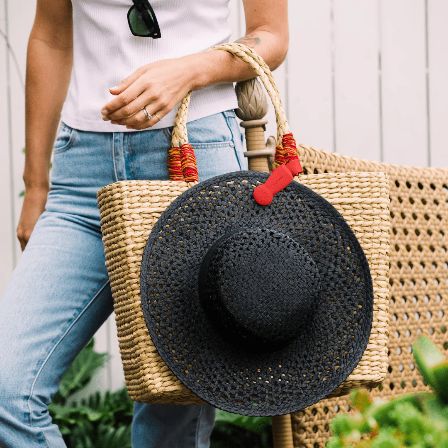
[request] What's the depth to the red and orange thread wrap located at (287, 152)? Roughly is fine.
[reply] 46 inches
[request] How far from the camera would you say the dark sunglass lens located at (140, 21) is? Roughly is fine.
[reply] 46 inches
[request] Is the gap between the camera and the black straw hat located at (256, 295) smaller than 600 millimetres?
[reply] No
